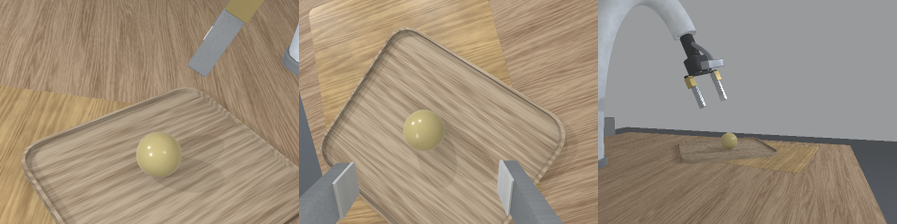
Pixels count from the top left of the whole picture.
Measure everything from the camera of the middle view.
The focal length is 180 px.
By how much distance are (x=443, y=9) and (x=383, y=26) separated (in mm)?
105

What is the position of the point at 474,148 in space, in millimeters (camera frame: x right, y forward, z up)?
(38, 256, -52)

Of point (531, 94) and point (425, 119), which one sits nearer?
point (425, 119)

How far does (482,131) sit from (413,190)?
136 mm

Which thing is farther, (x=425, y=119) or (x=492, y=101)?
(x=492, y=101)

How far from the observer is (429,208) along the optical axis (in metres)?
0.261

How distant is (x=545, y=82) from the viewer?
25.0 centimetres

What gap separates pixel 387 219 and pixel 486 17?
337mm

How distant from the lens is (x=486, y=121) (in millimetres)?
256

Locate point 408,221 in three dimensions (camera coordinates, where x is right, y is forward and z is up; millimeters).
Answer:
(-60, 265, -163)

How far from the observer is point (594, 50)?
242 millimetres

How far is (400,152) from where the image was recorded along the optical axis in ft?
0.904

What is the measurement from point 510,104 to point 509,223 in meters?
0.165

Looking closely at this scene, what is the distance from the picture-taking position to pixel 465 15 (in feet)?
0.907

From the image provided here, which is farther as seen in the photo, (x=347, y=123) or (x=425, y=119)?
(x=347, y=123)

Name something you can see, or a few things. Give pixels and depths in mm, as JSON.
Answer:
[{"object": "tray", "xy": [467, 145], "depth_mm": 258}, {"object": "ball", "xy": [423, 130], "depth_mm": 214}]

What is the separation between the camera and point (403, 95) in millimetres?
281

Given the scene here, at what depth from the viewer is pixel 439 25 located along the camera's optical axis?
28.3 cm
